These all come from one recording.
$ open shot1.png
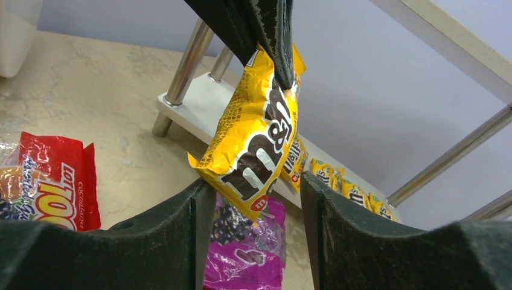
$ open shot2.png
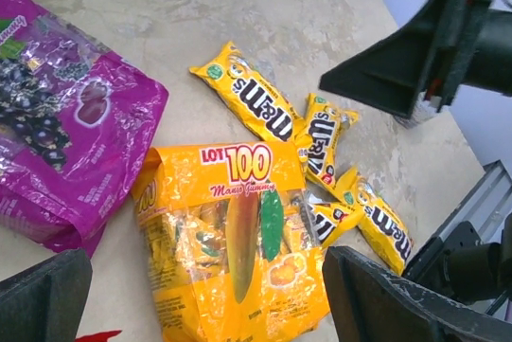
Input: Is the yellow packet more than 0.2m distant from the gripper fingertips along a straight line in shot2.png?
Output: No.
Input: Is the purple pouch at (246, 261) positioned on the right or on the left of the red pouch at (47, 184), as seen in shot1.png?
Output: Right.
